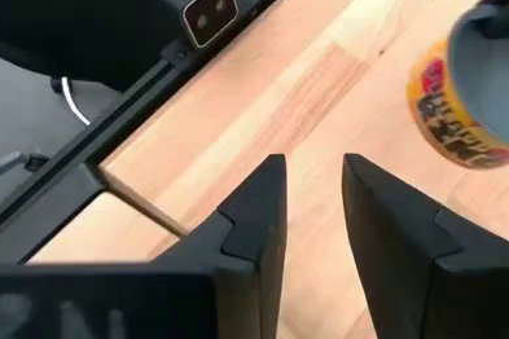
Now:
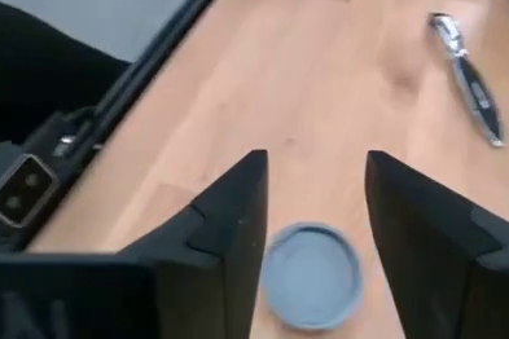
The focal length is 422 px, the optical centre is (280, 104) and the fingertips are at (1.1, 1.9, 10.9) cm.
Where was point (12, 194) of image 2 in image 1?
[203, 13]
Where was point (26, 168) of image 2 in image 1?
out of view
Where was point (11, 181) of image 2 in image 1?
out of view
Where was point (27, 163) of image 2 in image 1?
out of view
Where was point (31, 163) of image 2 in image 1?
out of view
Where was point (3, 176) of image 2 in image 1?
out of view
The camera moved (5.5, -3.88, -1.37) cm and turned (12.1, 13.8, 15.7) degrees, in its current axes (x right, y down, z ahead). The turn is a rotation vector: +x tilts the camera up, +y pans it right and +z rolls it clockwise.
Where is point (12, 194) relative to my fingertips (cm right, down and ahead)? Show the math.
Same point in image 1: (203, 13)
Lens distortion: small
Without the rotation = (203, 13) rotated by (-12.1, -13.8, -15.7) degrees = (83, 139)
Shift in x = 83 − 12 = 71 px
Pixels from centre = 83 − 280 = -197 px
Depth = (focal length × move right − pixels from centre × move ahead) / shift = (422 × 5.5 − (-197) × (-1.37)) / 71 = (2321 − 269.89) / 71 = 2051.11 / 71 = 28.9 cm
Right of the camera ≈ -18.6 cm
Down from the camera ≈ 6.3 cm
Offset = (right, down, depth) − fingertips = (-18.6, 6.3, 28.9) − (1.1, 1.9, 10.9) = (-19.7, 4.4, 18.0) cm
Between the fingers? no
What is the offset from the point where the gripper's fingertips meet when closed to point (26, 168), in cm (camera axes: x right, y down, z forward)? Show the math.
Same point in image 1: out of view, so can't triangulate
Estimated depth ≈ 29.1 cm
Right of the camera ≈ -17.7 cm
Down from the camera ≈ 4.5 cm
Offset = (right, down, depth) − fingertips = (-17.7, 4.5, 29.1) − (1.1, 1.9, 10.9) = (-18.8, 2.6, 18.2) cm
Between the fingers? no
